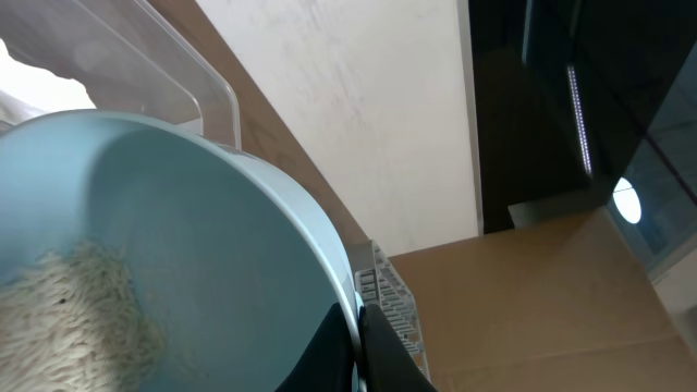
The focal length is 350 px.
The depth of point x=145, y=38 is 0.249 m.
In this image, the depth of point x=543, y=21 is roughly 0.599 m.
Relative to the camera, point x=155, y=345 sits at a depth of 0.136 m.
From the look of it, point x=569, y=288 is 1.078 m from the camera.
